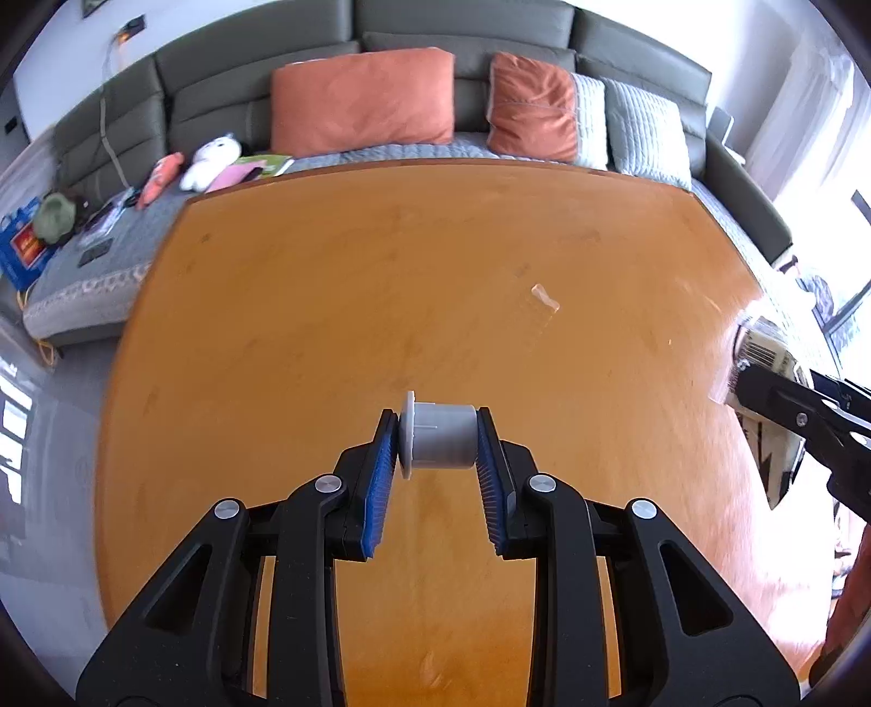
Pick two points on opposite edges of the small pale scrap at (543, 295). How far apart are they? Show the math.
Physical size ~ 2.7 cm
Edge pixels: (533, 286), (558, 310)
Size in the image = sqrt((558 - 533)**2 + (310 - 286)**2) = 35 px
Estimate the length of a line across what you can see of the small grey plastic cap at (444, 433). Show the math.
Physical size ~ 2.4 cm
Edge pixels: (399, 435), (477, 433)
Size in the image = sqrt((477 - 399)**2 + (435 - 433)**2) = 78 px
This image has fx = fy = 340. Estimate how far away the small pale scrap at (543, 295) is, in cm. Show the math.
Depth = focal length * physical size / size in the image = 340 * 2.7 / 35 = 26.2 cm
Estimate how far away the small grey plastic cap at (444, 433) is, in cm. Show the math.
Depth = focal length * physical size / size in the image = 340 * 2.4 / 78 = 10.5 cm
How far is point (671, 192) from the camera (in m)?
0.371
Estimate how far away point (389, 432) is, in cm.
10.0
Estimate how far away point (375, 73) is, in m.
0.679
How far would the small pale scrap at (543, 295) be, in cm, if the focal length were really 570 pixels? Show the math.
Depth = focal length * physical size / size in the image = 570 * 2.7 / 35 = 44.0 cm
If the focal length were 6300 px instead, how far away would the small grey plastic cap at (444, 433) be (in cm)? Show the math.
Depth = focal length * physical size / size in the image = 6300 * 2.4 / 78 = 193.8 cm
